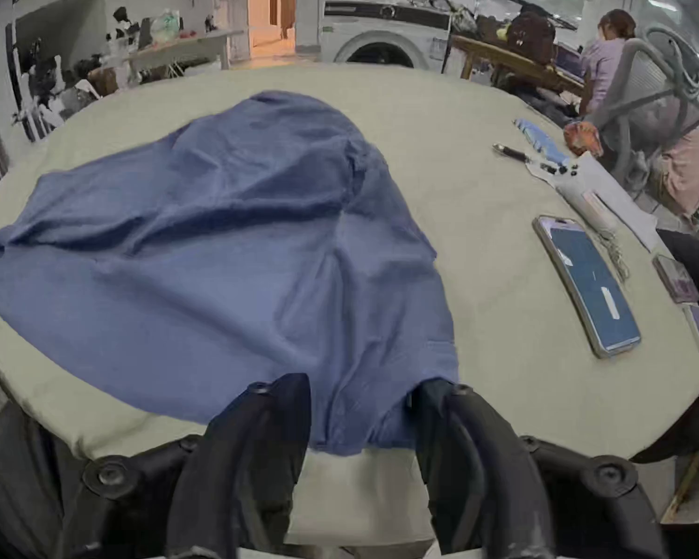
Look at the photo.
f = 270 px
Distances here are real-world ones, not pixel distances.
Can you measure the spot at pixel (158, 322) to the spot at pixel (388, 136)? 319mm
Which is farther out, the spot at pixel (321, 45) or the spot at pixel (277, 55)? The spot at pixel (277, 55)
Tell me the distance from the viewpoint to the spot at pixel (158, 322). 125mm
